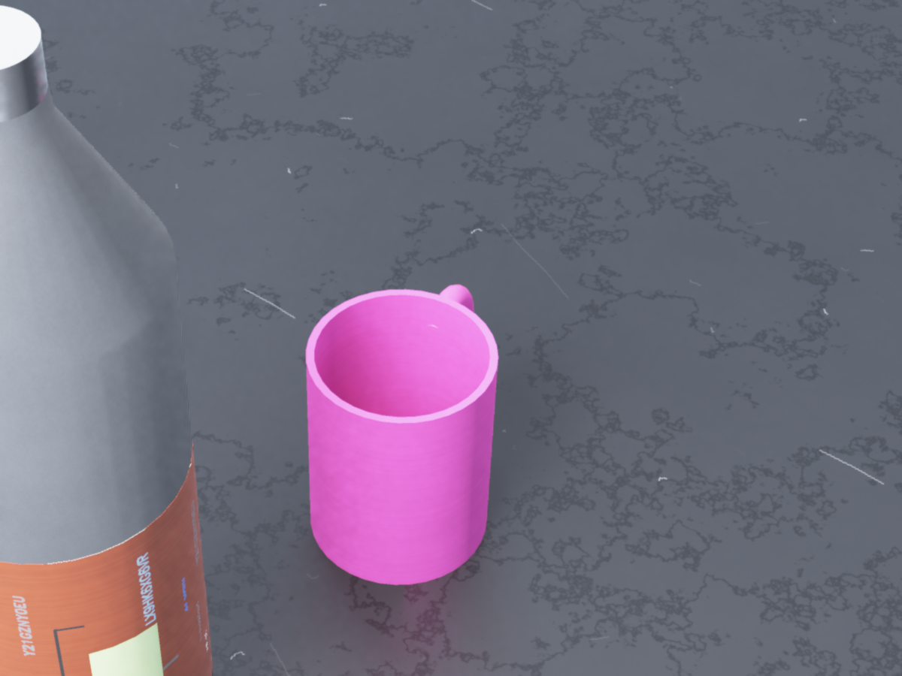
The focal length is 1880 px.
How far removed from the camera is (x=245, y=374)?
83.6cm

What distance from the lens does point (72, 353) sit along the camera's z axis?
1.660 feet

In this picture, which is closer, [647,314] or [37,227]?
[37,227]

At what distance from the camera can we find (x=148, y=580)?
0.58 metres

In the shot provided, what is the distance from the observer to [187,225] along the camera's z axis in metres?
0.91

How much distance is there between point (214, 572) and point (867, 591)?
0.26 metres

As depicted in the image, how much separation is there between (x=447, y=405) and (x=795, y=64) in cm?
35.9

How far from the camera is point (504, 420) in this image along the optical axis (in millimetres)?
820

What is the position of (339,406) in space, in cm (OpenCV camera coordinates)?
(-4.1, 2.5, 69.4)

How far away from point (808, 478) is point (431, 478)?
0.18m

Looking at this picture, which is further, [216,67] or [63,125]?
[216,67]

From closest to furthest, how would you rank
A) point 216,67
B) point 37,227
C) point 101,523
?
point 37,227
point 101,523
point 216,67

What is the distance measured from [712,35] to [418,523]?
422 millimetres

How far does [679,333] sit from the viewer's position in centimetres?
86.4

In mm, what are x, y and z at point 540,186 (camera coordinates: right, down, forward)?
(45, -75, 938)

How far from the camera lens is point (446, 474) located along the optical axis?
71.4 centimetres

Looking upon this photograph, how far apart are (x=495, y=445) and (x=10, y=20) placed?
0.37 meters

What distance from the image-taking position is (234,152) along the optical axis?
0.95m

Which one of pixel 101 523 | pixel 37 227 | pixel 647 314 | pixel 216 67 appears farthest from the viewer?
pixel 216 67

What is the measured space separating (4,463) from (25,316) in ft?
0.16

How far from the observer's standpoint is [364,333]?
748 millimetres

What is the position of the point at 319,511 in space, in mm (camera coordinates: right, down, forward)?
(-52, 69, 749)

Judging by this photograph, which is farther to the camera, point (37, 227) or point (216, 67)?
point (216, 67)
